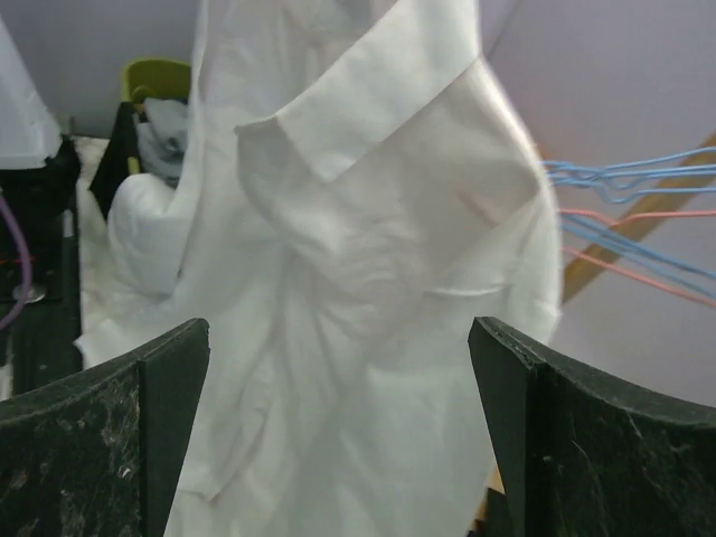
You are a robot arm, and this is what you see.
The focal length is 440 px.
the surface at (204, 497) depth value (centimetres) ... 45.6
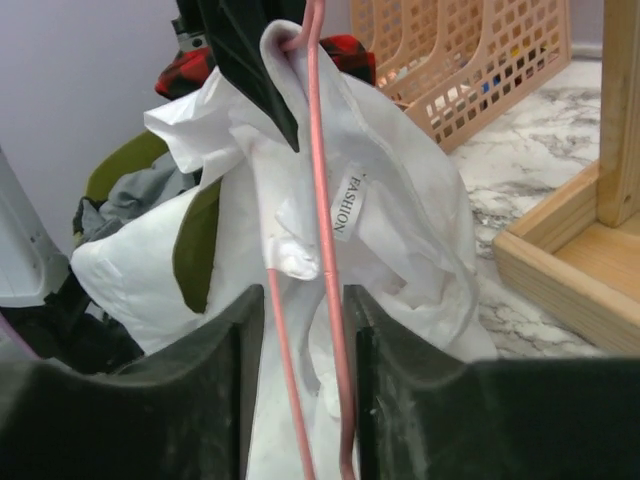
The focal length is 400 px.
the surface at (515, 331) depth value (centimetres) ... 30.9
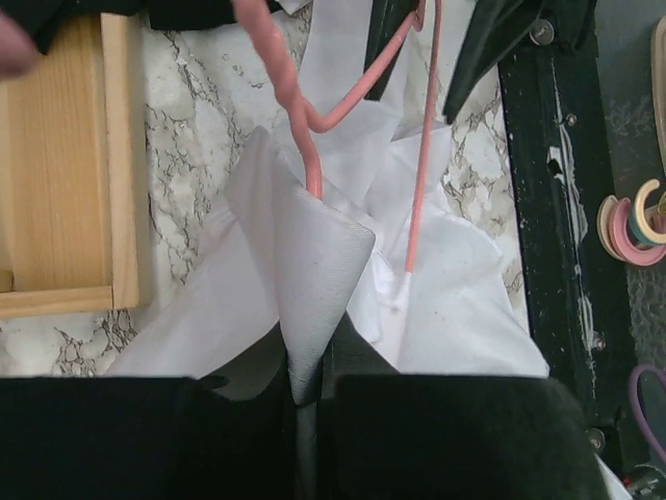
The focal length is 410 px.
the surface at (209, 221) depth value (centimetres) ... 33.5
